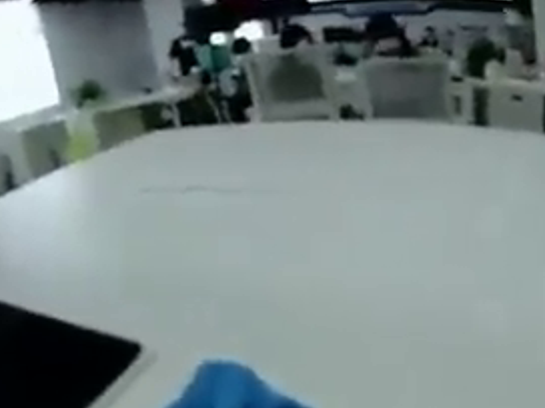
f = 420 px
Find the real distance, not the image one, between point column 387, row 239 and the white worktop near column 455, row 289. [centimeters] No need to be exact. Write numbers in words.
Eleven centimetres.
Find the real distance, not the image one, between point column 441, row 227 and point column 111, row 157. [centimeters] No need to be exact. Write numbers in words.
Ninety-three centimetres.
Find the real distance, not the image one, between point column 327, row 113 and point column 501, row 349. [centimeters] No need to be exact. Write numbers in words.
Two hundred fifteen centimetres.
